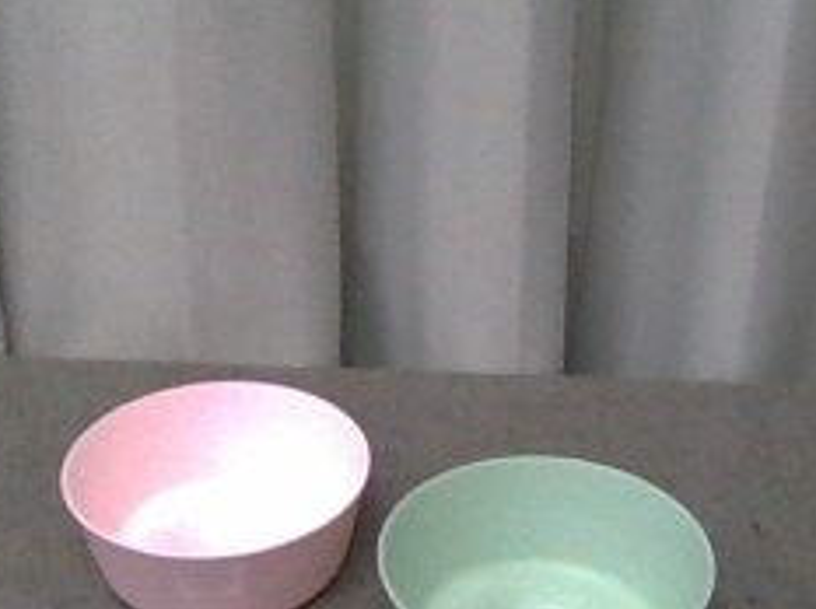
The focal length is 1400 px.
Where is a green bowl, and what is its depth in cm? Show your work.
Pixel: (548, 579)
Edge pixels: (390, 596), (709, 596)
Size in pixels = 709 − 390 = 319 px
Physical size ≈ 11.4 cm
Distance = focal length × physical size / size in pixels = 1400 × 11.4 / 319 = 50.0 cm
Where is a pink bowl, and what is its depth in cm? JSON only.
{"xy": [211, 498], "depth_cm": 60.0}
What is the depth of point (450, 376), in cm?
69.9
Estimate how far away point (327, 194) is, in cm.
68.9
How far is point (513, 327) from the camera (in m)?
0.702
